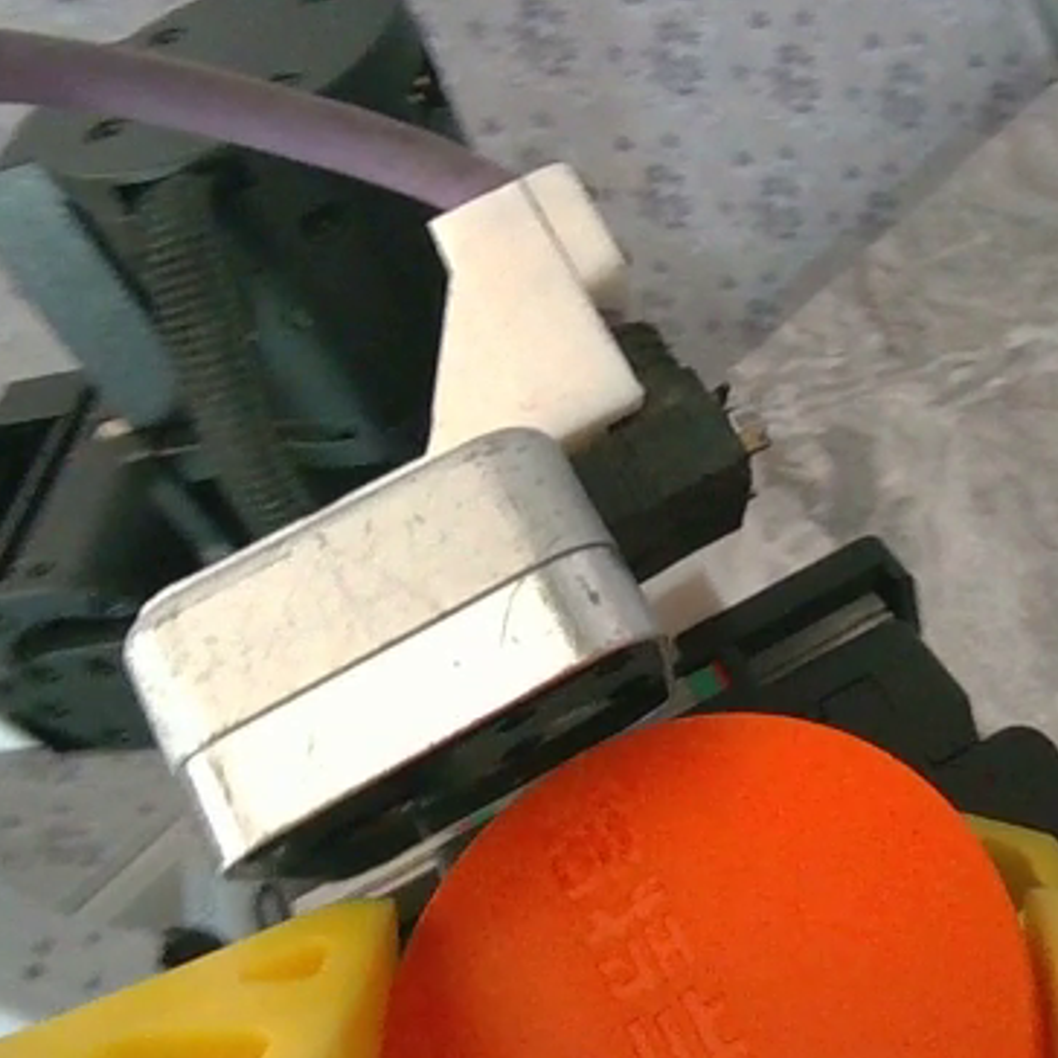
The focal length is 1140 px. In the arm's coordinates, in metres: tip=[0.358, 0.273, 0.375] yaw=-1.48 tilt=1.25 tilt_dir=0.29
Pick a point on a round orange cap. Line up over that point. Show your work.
Round orange cap: at (713, 989)
Going straight down, the gripper lands at: (708, 962)
Error right in the picture ≈ 0.006 m
Error up in the picture ≈ -0.008 m
Picture right, in the arm's axes = (cos(yaw), sin(yaw)) = (cos(-1.48), sin(-1.48)) = (0.091, -0.996)
Picture up, in the arm's axes = (-sin(yaw), cos(yaw)) = (0.996, 0.091)
Move = error right * picture right + error up * picture up = 0.006 * (0.091, -0.996) + (-0.008) * (0.996, 0.091) = (-0.007, -0.007) m
Target = tip + move = (0.358, 0.273) + (-0.007, -0.007) = (0.351, 0.266) m
Distance to move = sqrt((-0.007)^2 + (-0.007)^2) = 0.010 m
Lined up before the move (within 0.02 m)? 0.010 < 0.02, so yes
